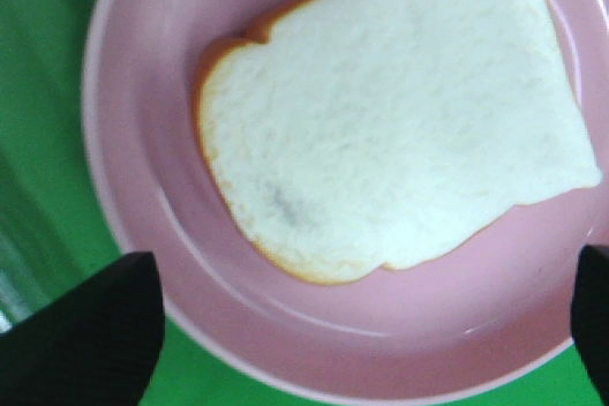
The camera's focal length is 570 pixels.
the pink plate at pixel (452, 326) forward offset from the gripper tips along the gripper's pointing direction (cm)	8
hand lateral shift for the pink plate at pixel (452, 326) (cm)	right 4
